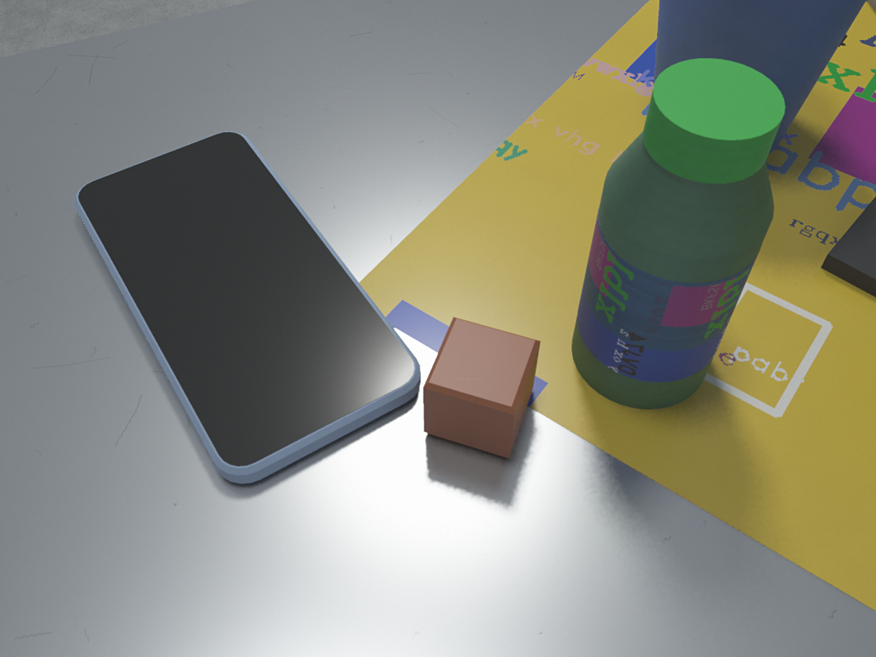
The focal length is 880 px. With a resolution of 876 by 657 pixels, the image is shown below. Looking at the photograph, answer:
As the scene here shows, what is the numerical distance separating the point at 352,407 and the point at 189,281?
0.247ft

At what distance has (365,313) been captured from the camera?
0.28 metres

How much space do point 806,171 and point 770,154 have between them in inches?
0.59

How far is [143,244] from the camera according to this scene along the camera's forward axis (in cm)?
30.0

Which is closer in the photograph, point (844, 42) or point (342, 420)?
point (342, 420)

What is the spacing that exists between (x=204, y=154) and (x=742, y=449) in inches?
8.48

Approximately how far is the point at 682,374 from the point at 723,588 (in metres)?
0.06

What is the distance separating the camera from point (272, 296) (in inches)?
11.26

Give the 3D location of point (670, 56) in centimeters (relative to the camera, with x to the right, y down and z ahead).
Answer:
(8.3, -9.7, 31.4)

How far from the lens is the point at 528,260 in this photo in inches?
12.06

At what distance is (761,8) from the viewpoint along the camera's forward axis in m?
0.28

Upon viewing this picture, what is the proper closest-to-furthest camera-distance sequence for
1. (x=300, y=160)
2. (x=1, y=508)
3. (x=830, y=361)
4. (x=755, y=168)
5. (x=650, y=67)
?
(x=755, y=168)
(x=1, y=508)
(x=830, y=361)
(x=300, y=160)
(x=650, y=67)

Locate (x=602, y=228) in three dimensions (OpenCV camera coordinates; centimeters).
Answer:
(4.4, -2.7, 23.2)

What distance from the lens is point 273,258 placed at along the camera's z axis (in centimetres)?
29.6

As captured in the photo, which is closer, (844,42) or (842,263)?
(842,263)

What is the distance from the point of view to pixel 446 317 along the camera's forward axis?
11.45 inches

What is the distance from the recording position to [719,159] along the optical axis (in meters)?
0.20

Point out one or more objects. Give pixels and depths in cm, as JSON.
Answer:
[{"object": "cube", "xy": [479, 386], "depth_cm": 24.2}, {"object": "bottle", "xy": [677, 233], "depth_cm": 21.2}]
